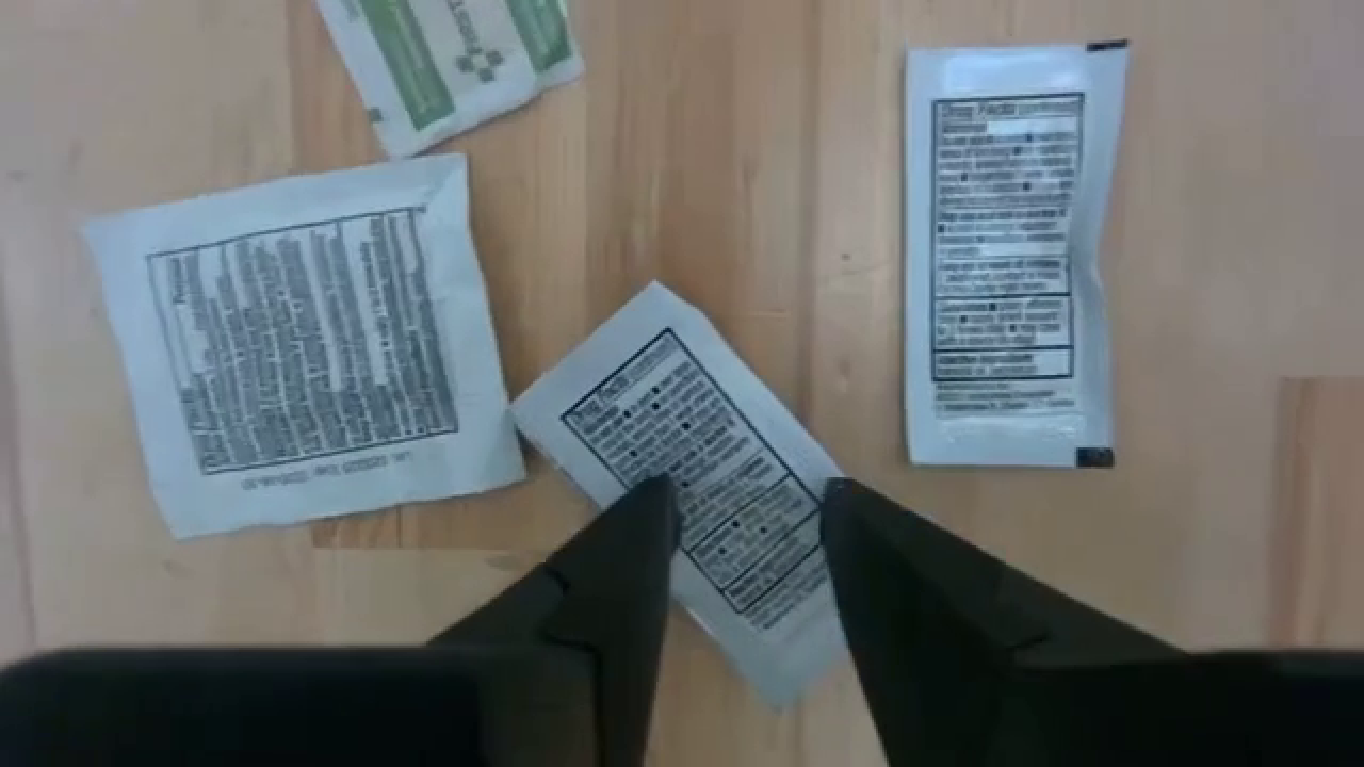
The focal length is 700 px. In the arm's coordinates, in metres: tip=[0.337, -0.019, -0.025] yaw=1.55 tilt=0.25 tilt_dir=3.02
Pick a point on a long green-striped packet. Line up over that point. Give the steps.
Long green-striped packet: at (452, 60)
Where the gripper would land: (750, 504)
Error right in the image ≈ -0.043 m
Error up in the image ≈ 0.064 m
Image right, in the arm's axes = (cos(yaw), sin(yaw)) = (cos(1.55), sin(1.55)) = (0.021, 1.000)
Image up, in the arm's axes = (-sin(yaw), cos(yaw)) = (-1.000, 0.021)
Move = error right × image right + error up × image up = -0.043 × (0.021, 1.000) + 0.064 × (-1.000, 0.021) = (-0.065, -0.042) m
Goal = tip + move = (0.337, -0.019) + (-0.065, -0.042) = (0.272, -0.061) m
Distance to move = √((-0.065)² + (-0.042)²) = 0.077 m
Already lined up (within 0.02 m)? 0.077 ≥ 0.02, so no
